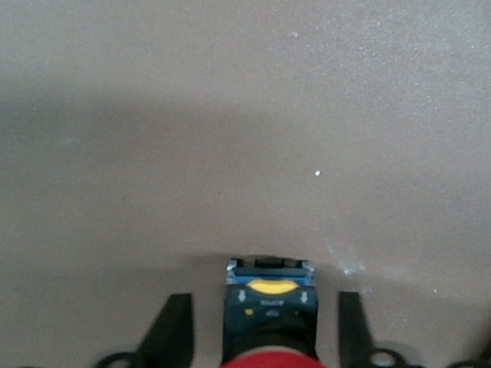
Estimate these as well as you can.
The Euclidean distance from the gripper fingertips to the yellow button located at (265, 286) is 0.02 m.
